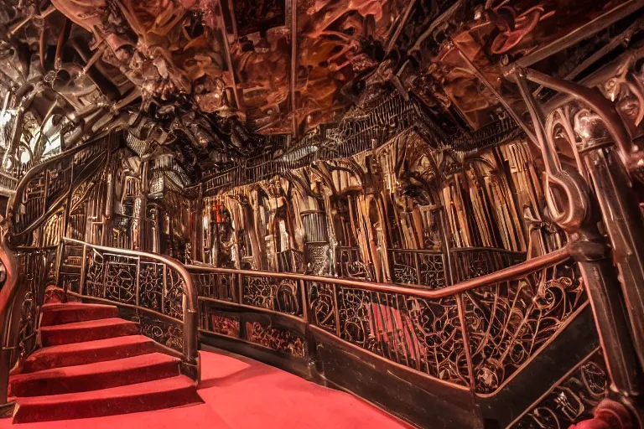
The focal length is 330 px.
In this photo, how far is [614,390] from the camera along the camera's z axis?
191 cm

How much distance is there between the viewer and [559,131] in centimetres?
265

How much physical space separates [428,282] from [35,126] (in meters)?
7.91

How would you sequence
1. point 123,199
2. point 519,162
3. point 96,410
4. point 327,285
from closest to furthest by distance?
1. point 96,410
2. point 327,285
3. point 519,162
4. point 123,199

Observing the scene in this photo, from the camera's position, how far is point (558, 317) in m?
2.25

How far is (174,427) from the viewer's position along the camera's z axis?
264cm

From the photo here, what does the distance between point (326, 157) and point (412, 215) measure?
235 centimetres

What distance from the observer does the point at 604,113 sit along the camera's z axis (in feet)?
7.47

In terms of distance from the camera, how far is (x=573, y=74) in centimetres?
420

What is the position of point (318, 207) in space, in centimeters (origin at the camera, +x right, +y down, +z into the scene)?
(-9, -17, 759)

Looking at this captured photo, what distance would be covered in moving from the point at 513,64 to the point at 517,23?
179 centimetres

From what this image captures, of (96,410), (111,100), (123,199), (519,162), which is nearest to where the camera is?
(96,410)

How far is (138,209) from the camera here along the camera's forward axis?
25.9ft

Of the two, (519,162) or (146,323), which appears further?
(519,162)

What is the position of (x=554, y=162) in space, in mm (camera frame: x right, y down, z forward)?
(1727, -383, 2424)

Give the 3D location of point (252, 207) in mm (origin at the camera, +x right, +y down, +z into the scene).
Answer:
(-1764, -182, 8328)

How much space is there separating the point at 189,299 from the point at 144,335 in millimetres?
1057

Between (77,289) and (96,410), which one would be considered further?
(77,289)

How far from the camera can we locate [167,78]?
5699mm

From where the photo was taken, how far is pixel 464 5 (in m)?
4.38

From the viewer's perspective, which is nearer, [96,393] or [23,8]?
[96,393]

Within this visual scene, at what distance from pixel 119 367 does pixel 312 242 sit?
15.3 feet

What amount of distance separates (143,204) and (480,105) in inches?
301
